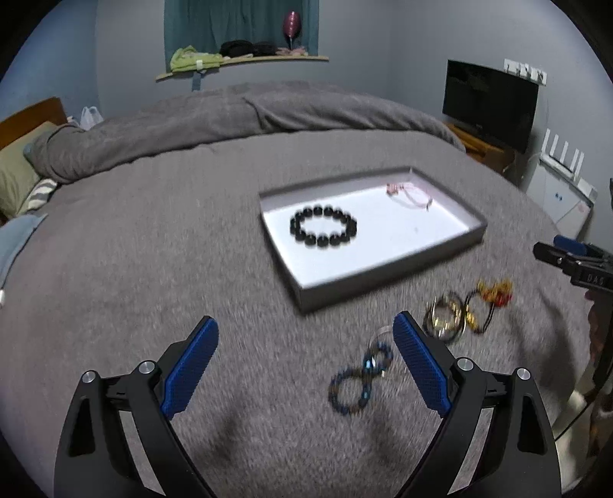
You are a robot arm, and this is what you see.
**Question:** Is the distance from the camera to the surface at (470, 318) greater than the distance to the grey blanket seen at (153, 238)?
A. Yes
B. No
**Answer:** B

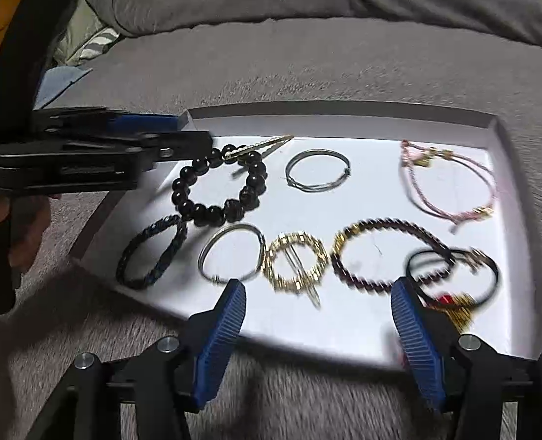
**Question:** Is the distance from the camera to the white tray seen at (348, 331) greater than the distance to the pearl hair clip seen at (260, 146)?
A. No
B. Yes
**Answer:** A

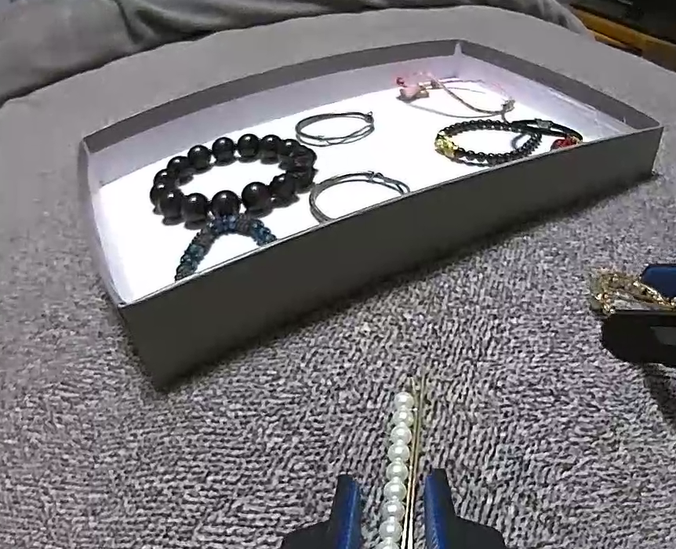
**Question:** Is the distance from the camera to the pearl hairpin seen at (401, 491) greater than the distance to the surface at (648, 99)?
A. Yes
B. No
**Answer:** B

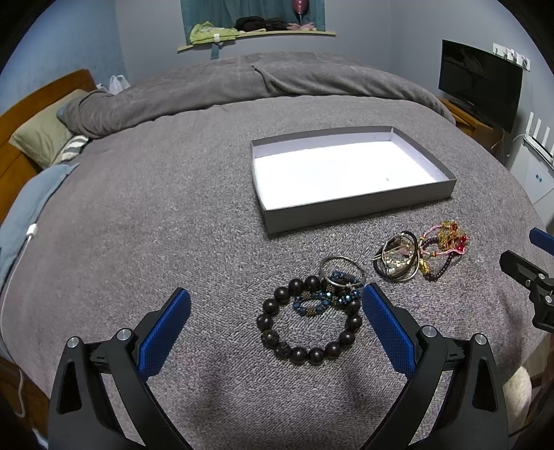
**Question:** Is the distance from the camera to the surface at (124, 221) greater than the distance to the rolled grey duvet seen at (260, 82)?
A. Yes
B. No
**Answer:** B

